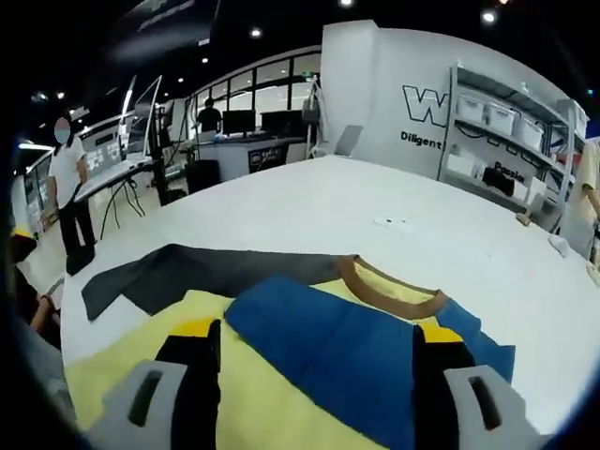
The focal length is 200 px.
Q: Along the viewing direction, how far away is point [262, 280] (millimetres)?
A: 206 mm.
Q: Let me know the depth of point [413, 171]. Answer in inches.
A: 85.0 in.
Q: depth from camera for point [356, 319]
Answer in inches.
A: 6.7 in.
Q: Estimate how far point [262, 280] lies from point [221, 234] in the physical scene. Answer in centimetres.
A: 14.6 cm.
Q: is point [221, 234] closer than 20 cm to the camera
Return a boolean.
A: False
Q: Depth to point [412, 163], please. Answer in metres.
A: 2.130 m.
